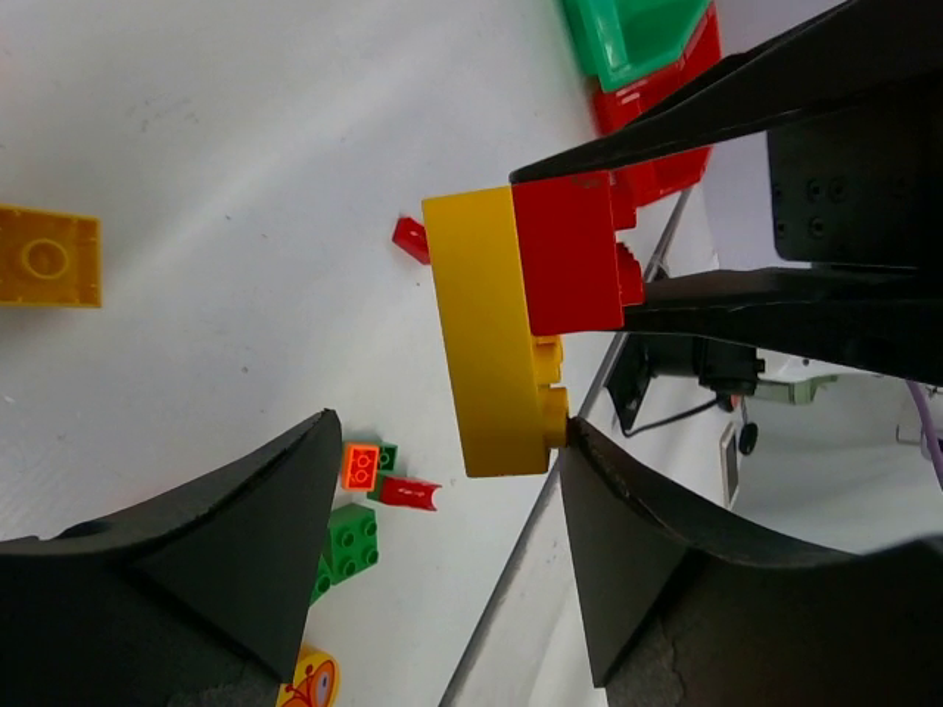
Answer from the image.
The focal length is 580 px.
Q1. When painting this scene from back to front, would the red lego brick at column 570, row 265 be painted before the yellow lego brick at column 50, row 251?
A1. No

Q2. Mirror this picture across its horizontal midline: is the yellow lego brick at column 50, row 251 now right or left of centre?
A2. Left

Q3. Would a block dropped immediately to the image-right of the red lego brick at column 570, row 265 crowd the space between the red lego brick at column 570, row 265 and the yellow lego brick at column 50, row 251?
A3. No

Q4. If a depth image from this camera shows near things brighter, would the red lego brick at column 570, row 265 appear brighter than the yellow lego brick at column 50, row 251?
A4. Yes

